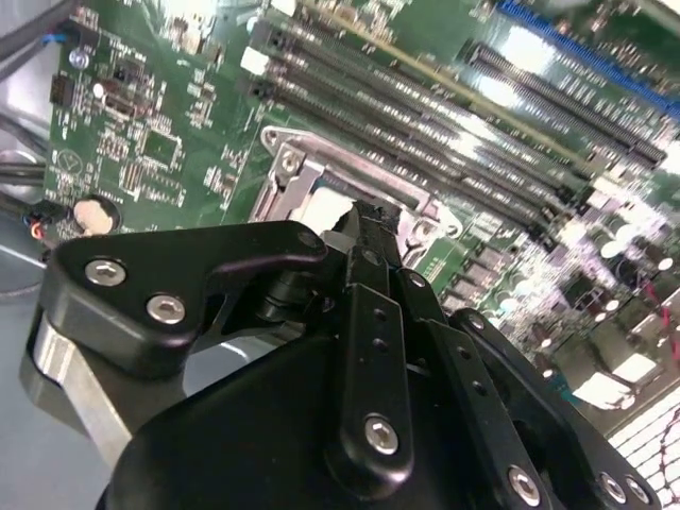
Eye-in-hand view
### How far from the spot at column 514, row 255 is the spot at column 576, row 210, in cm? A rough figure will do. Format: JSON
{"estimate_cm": 4}

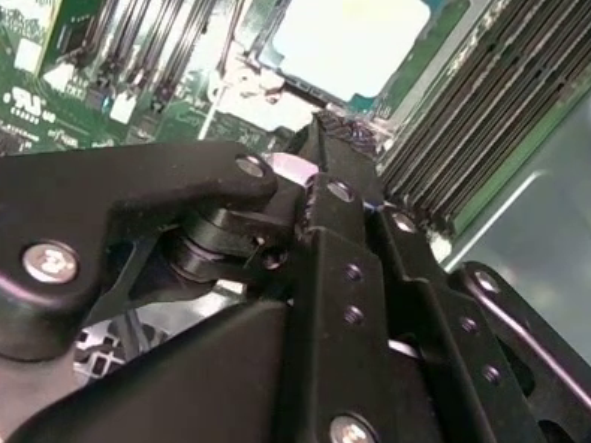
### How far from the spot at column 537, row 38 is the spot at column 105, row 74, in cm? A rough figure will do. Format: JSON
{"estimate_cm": 15}

